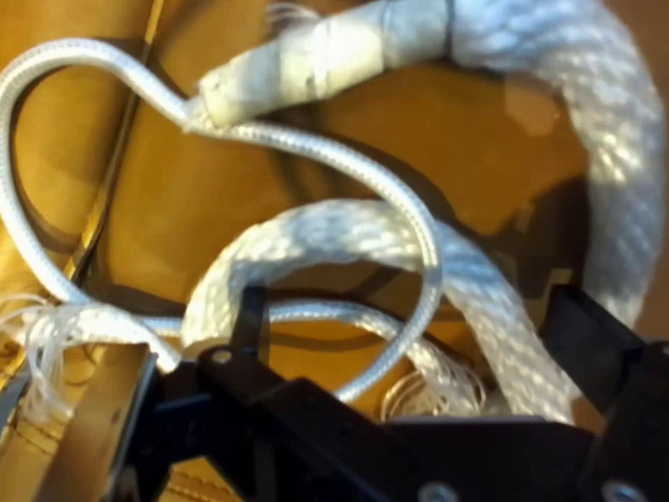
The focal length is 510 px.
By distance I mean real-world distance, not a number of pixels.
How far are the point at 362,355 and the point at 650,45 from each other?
12.6 cm

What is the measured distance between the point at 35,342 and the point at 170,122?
0.095m

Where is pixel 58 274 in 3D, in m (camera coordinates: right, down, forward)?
(-0.100, 0.008, 0.182)

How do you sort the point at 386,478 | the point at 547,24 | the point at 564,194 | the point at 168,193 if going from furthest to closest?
1. the point at 168,193
2. the point at 564,194
3. the point at 547,24
4. the point at 386,478

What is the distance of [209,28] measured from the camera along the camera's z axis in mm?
145

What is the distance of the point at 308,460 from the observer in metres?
0.084

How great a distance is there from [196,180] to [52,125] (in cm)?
5.1

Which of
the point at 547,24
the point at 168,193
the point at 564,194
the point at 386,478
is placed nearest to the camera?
the point at 386,478

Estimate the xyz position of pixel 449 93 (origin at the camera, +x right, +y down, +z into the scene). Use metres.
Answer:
(0.032, -0.043, 0.141)

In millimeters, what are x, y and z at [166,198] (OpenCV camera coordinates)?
(-59, -18, 177)

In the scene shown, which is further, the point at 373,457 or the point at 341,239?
the point at 341,239

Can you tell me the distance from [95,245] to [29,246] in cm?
2.2

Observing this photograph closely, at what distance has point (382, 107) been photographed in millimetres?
146

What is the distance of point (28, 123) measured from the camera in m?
0.168

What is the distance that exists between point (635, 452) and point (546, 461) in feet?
0.045

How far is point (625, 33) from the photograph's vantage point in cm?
12.5

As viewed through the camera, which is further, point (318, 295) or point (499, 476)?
point (318, 295)

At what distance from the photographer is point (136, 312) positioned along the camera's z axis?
0.655 ft

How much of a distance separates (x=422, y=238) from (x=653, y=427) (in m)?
0.075

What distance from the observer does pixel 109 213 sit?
185mm

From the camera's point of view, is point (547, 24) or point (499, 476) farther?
point (547, 24)

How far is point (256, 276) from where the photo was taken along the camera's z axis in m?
0.159

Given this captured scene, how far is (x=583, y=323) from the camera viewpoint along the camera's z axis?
14.2cm
